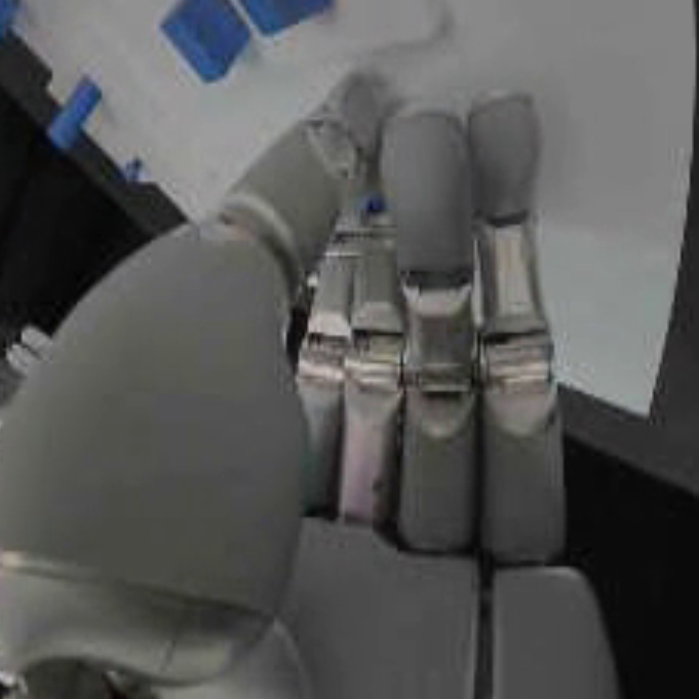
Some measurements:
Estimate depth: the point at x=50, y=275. 1.031 metres
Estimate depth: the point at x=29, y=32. 0.205 metres
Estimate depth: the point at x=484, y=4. 0.079 metres
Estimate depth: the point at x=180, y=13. 0.090 metres
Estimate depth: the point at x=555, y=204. 0.118 metres
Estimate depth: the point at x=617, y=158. 0.093 metres
